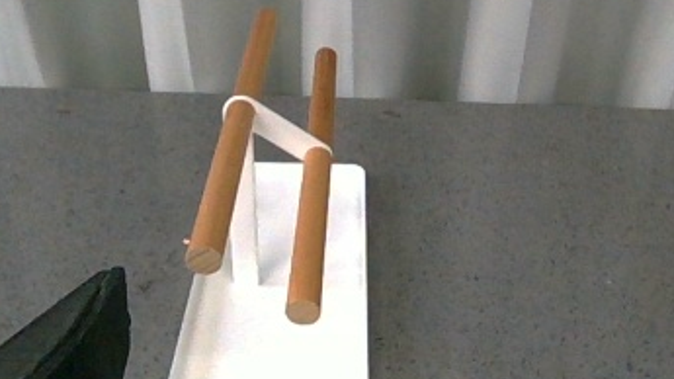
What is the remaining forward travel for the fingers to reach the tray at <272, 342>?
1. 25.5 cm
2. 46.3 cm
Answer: 1
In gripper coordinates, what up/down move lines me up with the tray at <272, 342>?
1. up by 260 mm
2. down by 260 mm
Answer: 2
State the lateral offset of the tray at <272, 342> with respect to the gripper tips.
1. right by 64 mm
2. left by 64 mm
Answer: 2
